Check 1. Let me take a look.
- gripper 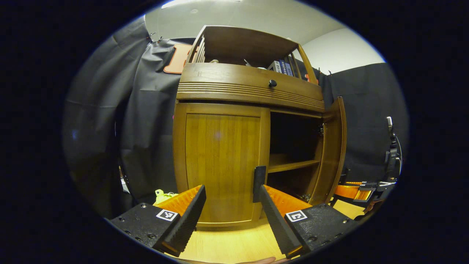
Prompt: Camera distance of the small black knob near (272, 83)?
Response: 30.7cm or so.

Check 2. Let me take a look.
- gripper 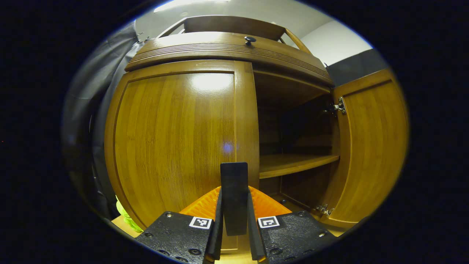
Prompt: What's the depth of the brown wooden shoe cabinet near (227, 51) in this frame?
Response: About 16.4cm.

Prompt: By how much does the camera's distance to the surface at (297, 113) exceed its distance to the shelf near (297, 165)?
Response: 21.7cm.

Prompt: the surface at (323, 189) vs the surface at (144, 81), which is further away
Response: The surface at (323, 189) is farther.

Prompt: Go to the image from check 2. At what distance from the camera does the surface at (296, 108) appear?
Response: Looks like 40.4cm.

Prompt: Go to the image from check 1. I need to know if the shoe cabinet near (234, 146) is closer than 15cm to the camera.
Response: no

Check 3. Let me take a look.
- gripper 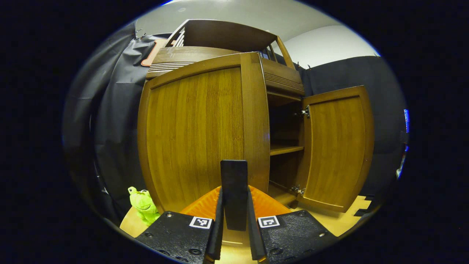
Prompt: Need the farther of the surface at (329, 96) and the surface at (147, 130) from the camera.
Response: The surface at (329, 96), by depth.

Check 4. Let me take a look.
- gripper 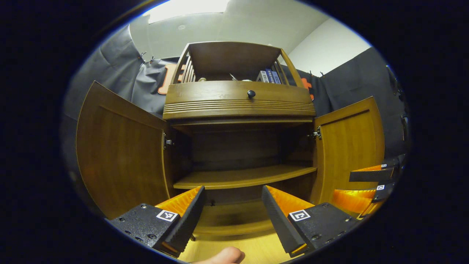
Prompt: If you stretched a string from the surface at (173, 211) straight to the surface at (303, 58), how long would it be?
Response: Approximately 186.8cm.

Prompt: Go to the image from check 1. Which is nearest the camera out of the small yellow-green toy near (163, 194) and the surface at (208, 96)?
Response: The surface at (208, 96).

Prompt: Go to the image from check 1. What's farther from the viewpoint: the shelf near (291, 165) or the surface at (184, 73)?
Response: It would be the shelf near (291, 165).

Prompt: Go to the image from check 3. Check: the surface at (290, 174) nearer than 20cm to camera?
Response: no

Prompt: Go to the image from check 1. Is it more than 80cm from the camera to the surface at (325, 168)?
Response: no

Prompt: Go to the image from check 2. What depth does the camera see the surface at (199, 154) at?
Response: 14.3cm or so.

